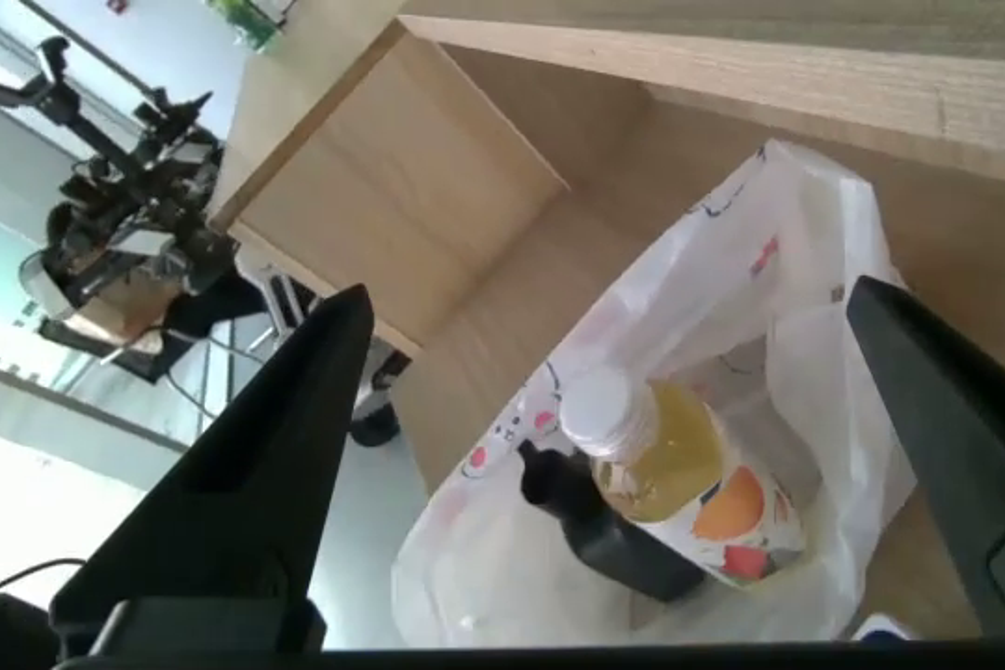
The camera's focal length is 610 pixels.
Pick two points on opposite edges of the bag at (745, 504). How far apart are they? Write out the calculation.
Real size ≈ 19.0 cm
Edges: (559, 346), (858, 600)
Size in the image = √((858 - 559)² + (600 - 346)²) = 392 px
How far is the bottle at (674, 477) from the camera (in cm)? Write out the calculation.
Real size ≈ 5.9 cm
Edges: (630, 520), (723, 431)
Size in the image = √((723 - 630)² + (520 - 431)²) = 129 px
Depth = focal length × real size / size in the image = 610 × 5.9 / 129 = 27.9 cm
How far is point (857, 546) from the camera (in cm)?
29.1
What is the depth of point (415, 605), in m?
0.354
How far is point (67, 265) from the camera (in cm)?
124.3
